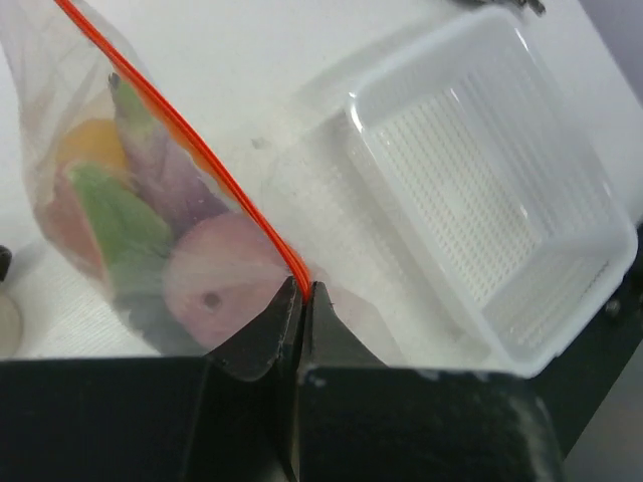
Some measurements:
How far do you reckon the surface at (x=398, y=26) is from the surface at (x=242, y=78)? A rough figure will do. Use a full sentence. Measured in 3D, the distance from the surface at (x=398, y=26) to the surface at (x=242, y=78) is 0.23 m.
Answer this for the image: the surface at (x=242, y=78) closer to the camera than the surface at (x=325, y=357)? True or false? False
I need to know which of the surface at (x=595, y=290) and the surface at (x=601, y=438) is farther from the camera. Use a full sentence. Of the surface at (x=595, y=290) and the surface at (x=601, y=438), the more distant from the viewpoint is the surface at (x=601, y=438).
